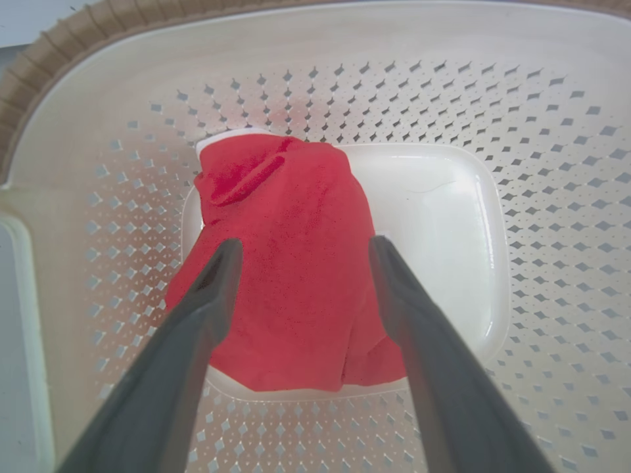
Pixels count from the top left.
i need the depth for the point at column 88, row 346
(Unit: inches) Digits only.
5.5
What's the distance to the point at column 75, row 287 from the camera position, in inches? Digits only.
5.3
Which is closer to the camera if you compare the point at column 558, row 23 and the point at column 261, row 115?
point at column 558, row 23
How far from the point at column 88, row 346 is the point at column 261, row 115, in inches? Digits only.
5.9
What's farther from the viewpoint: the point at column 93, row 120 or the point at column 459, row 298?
point at column 459, row 298
